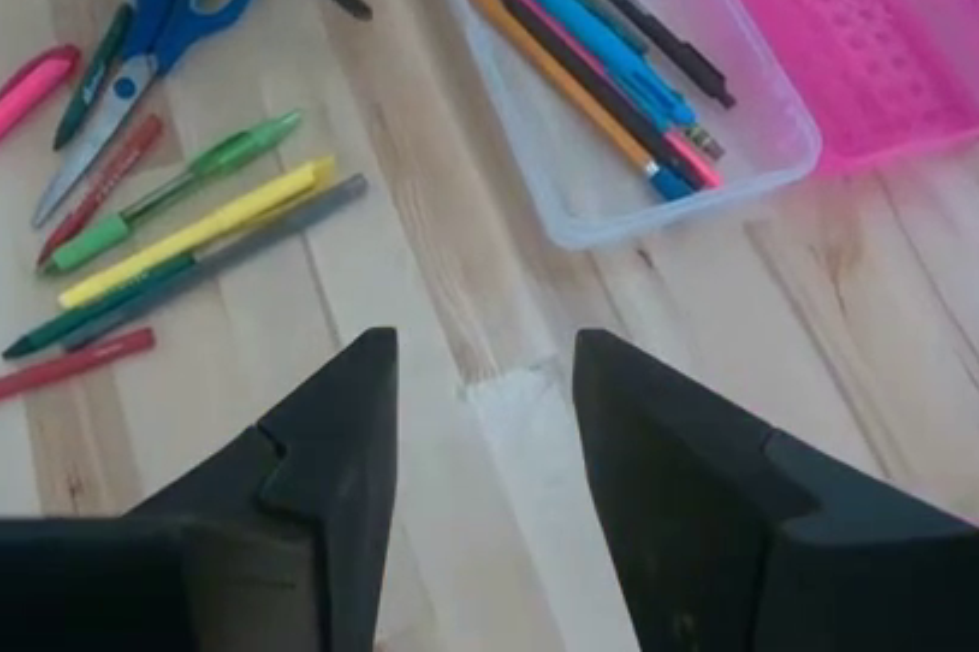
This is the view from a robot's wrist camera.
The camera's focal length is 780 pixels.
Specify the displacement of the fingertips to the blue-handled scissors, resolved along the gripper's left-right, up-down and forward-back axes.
It needs 5.2 in to the left, 0.6 in up and 12.5 in forward.

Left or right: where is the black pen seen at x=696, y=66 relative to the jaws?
My answer: right.

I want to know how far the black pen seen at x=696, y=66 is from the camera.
Around 15.5 in.

